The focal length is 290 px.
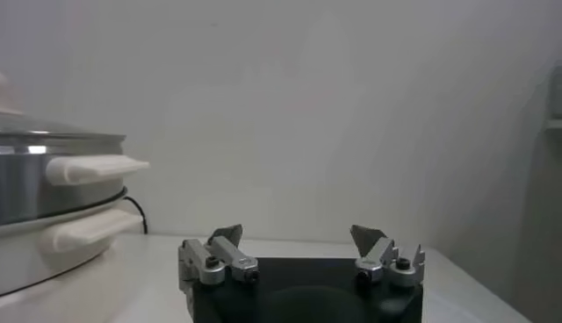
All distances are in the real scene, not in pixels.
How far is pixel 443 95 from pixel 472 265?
37.2 cm

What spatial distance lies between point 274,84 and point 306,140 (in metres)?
0.136

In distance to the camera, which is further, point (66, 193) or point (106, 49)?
point (106, 49)

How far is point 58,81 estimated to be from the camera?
0.632 metres

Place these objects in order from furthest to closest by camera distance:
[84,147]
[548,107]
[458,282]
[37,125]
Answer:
[548,107]
[458,282]
[84,147]
[37,125]

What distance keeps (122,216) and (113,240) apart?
0.065 metres

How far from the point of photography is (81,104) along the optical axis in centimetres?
63.2

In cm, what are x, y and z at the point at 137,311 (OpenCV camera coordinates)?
(-18.8, 19.0, 36.5)

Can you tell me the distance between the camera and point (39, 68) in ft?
2.075

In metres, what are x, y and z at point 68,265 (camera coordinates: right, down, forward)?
(-0.206, 0.098, 0.273)

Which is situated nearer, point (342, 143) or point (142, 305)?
point (142, 305)

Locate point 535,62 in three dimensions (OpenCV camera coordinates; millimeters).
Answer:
(506, -201, 575)

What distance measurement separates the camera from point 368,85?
595mm

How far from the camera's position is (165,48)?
616mm

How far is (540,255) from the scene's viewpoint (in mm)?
609

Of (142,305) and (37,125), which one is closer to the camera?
(37,125)

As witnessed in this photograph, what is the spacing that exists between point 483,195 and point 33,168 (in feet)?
2.391

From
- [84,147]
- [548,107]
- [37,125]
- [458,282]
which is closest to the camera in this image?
[37,125]

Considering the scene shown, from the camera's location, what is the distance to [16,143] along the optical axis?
22.6 centimetres

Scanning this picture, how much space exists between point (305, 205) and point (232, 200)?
0.159 m

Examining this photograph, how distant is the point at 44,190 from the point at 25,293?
3.44 inches

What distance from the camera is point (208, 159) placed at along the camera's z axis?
0.624 metres

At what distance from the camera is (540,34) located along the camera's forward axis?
0.571m
